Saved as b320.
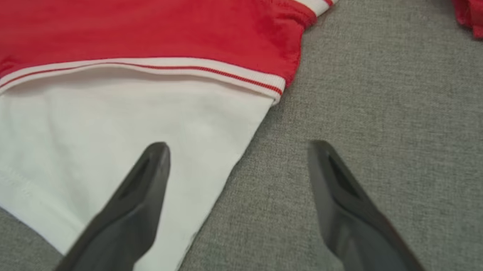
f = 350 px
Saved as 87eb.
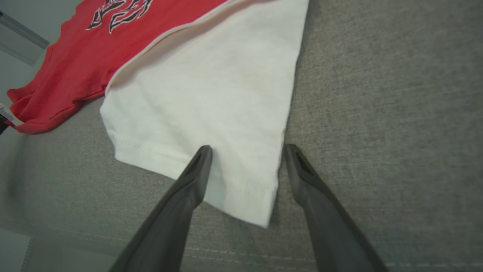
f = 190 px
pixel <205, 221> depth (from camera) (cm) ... 11
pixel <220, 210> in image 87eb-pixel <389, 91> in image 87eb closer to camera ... pixel <389, 91> in image 87eb
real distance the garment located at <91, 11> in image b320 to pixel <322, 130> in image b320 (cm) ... 16
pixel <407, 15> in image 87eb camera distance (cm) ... 9
